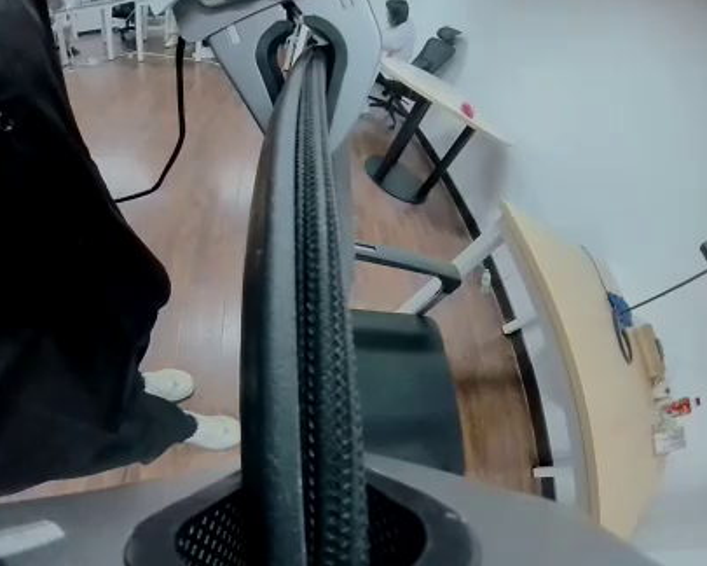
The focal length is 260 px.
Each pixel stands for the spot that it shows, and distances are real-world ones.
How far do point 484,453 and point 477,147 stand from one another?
230.2cm

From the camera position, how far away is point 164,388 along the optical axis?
0.721 meters

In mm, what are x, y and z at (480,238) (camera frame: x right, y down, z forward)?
(443, -160, 904)

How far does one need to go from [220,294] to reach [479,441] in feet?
4.952

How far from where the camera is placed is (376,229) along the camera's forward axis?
5.636 feet

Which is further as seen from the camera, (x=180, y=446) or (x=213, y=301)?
(x=213, y=301)

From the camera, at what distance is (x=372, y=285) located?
142.9 centimetres

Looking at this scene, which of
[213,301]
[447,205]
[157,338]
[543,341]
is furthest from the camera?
[447,205]

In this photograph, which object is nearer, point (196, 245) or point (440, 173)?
point (196, 245)

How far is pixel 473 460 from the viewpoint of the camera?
1.162 metres

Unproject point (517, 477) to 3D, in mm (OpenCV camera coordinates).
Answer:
(1017, 1083, 1209)

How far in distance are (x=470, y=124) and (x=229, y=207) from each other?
1.397 meters

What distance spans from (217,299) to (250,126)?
59.51 inches

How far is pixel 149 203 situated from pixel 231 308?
77.2 centimetres

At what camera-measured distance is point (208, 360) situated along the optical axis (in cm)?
88.0

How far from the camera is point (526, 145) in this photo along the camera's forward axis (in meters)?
1.740

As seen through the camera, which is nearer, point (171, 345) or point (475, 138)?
point (171, 345)

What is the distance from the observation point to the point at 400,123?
9.777 feet

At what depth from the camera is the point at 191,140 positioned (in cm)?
149.3

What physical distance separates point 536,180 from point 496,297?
0.873 metres

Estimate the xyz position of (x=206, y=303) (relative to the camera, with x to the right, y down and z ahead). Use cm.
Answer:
(-61.3, 7.3, 99.5)

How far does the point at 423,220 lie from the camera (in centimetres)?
199.5

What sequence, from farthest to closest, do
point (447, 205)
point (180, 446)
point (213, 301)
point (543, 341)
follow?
point (447, 205), point (543, 341), point (213, 301), point (180, 446)
